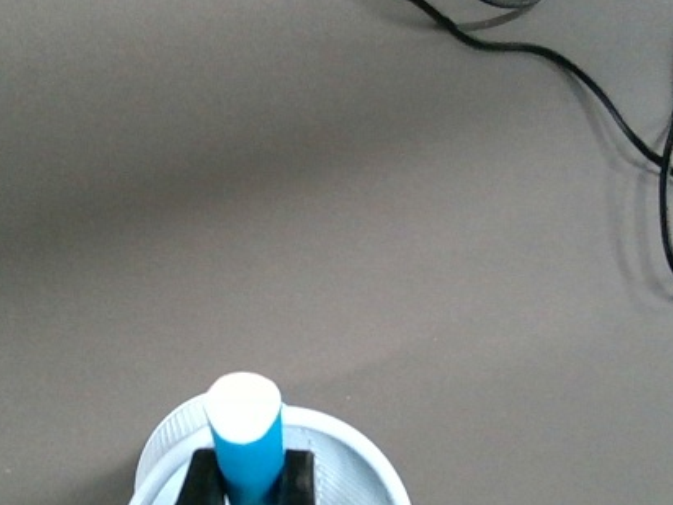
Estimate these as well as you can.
**What's the depth of the spot at column 17, row 401 in this frame?**
Approximately 24.4 centimeters.

**I want to know how far the bright blue marker seen at column 247, row 486 is from the spot at column 294, row 432. Not visible? Then just say can't see it.**
Approximately 4.9 centimeters.

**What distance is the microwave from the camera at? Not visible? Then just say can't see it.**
can't see it

**What's the camera's distance to the spot at column 521, row 7?**
Approximately 35.2 centimeters.

